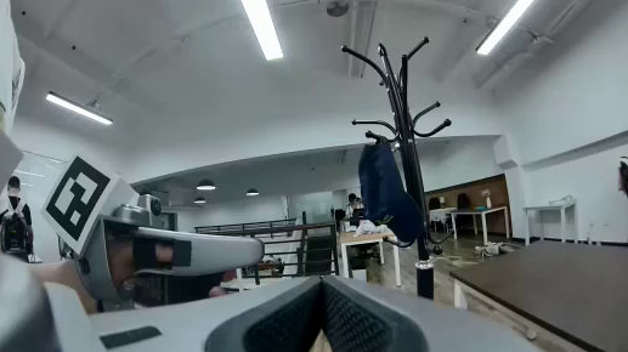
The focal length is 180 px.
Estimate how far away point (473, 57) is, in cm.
212.5
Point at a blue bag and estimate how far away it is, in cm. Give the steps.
Location: (390, 191)
Endpoints: (364, 205), (404, 187)
Apparent span = sqrt((404 - 364)^2 + (205 - 187)^2) = 44 px
Physical span: about 11.4 cm
Depth = focal length * physical span / apparent span = 180 * 11.4 / 44 = 46.6 cm
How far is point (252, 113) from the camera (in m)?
3.051
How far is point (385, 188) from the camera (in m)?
0.452
